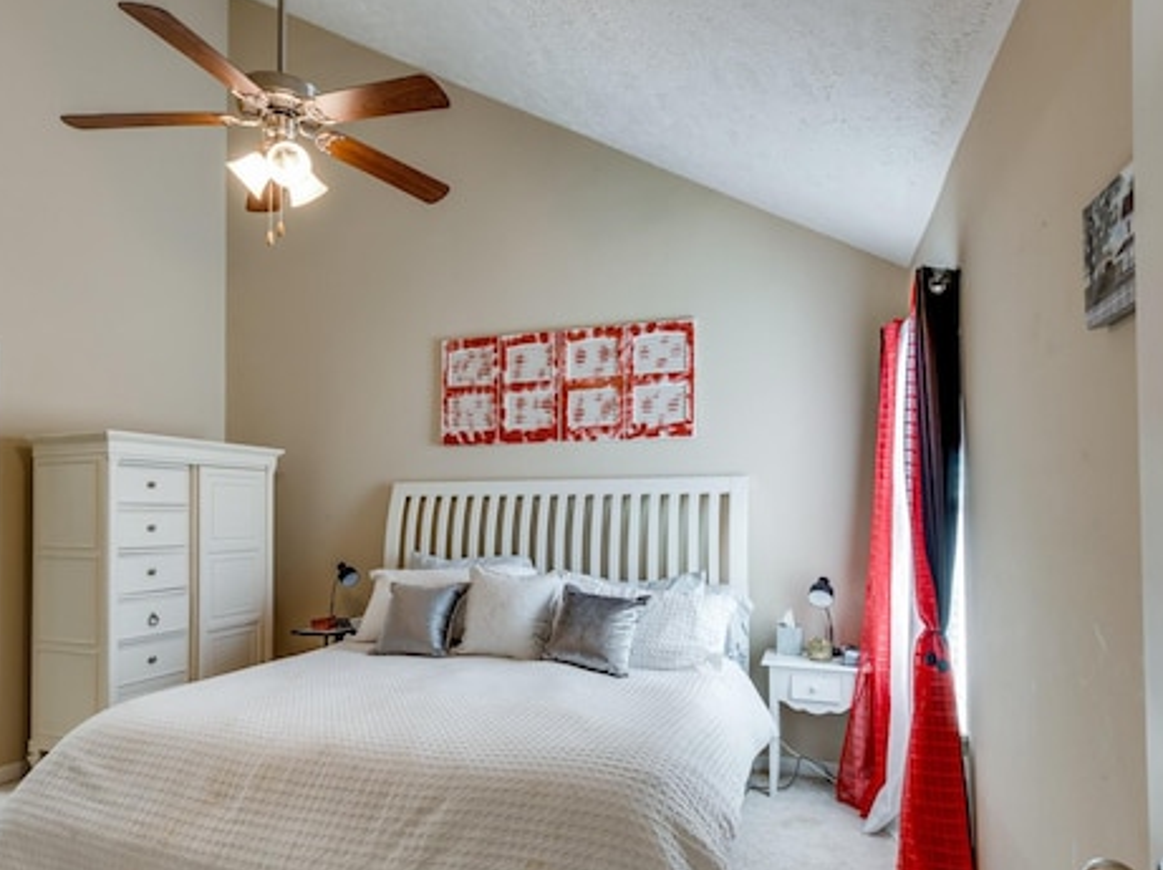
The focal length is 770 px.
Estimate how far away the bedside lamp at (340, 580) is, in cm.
427.3
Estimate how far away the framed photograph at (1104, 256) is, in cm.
120.6
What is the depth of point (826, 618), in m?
3.484
